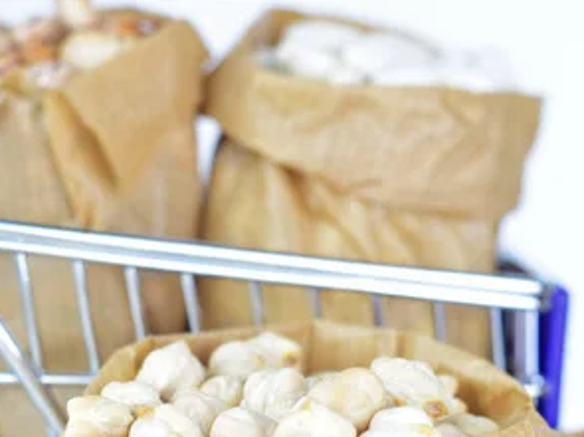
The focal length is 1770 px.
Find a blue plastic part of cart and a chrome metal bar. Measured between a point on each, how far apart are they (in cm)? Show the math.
Blue plastic part of cart: pixel (553, 354), depth ~ 29.5 cm
Chrome metal bar: pixel (206, 260), depth ~ 27.5 cm
Difference in the image plane ~ 5.9 cm
Depth difference = 29.5 - 27.5 = 2.0 cm
Total distance = sqrt(difference in the image plane**2 + depth difference**2) = sqrt(5.9**2 + 2.0**2) = 6.2 cm
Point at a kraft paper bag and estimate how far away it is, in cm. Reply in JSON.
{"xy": [60, 182], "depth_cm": 30.8}
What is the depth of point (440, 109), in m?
0.304
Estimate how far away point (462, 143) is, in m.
0.307
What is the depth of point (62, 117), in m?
0.304
